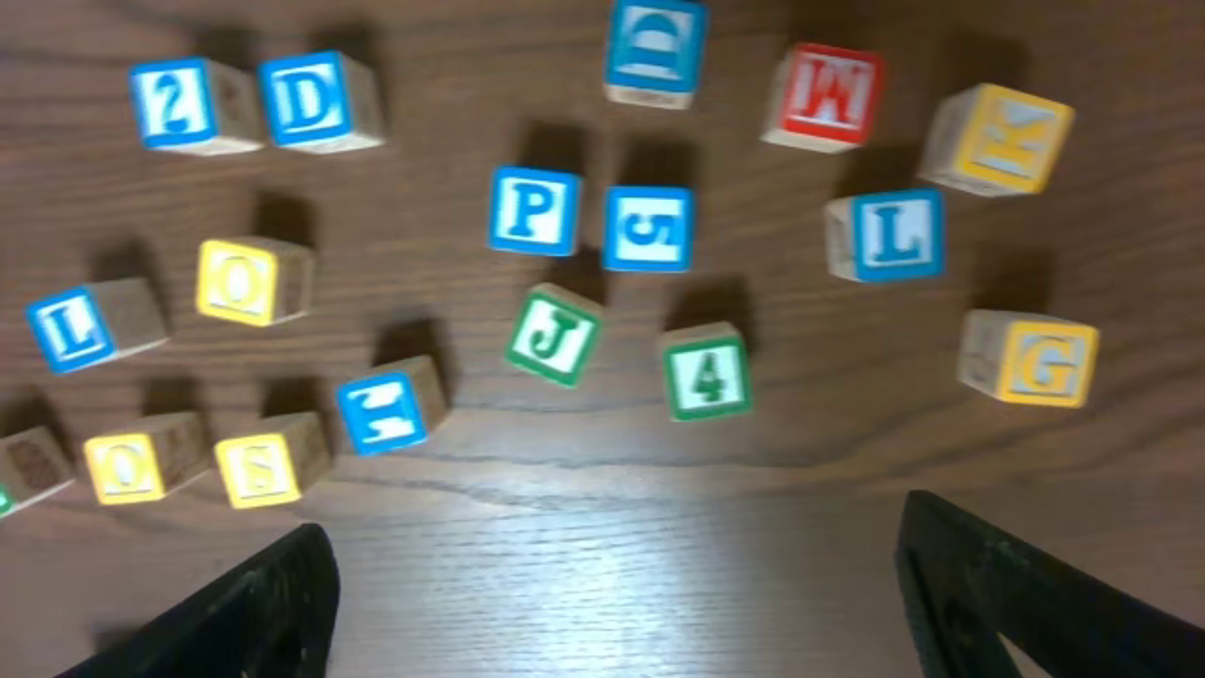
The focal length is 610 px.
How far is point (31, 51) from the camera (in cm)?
25.8
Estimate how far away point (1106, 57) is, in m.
0.227
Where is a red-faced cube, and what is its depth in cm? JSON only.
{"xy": [831, 76], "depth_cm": 20.8}
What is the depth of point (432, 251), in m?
0.260
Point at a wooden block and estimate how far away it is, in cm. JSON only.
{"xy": [273, 460], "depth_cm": 25.1}
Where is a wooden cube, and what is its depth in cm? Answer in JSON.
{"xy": [257, 270], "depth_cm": 23.6}
